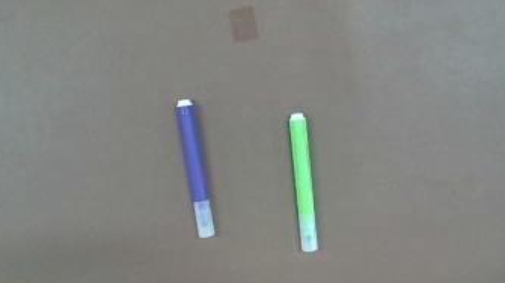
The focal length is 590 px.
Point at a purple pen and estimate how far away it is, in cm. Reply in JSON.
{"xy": [186, 110], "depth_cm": 55.0}
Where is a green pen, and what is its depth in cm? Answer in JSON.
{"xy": [297, 121], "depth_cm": 54.9}
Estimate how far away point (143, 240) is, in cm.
57.3
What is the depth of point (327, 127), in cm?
55.9
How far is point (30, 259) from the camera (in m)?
0.57
